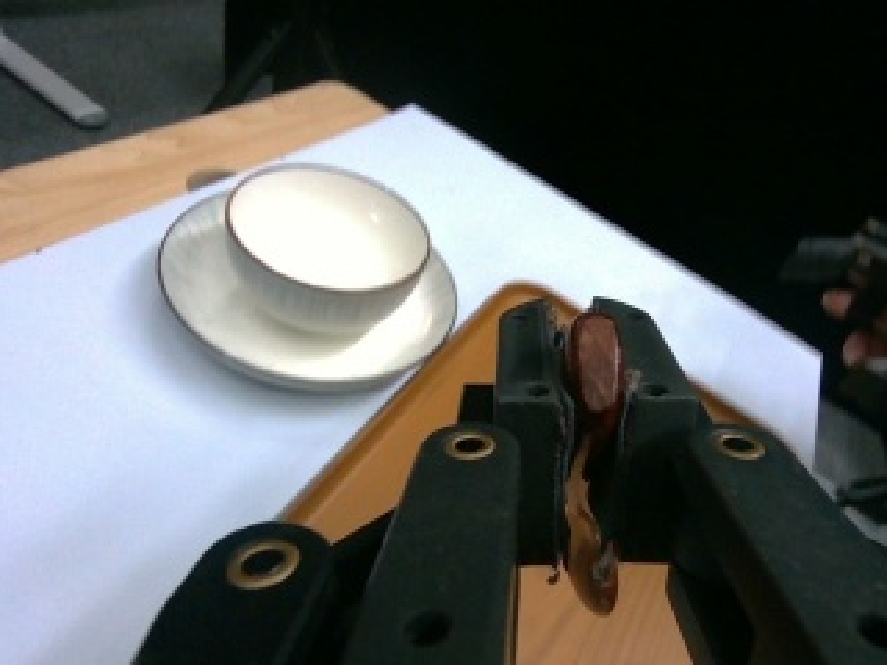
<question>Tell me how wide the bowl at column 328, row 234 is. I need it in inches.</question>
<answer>4.3</answer>
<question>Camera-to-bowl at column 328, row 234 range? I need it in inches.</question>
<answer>15.4</answer>
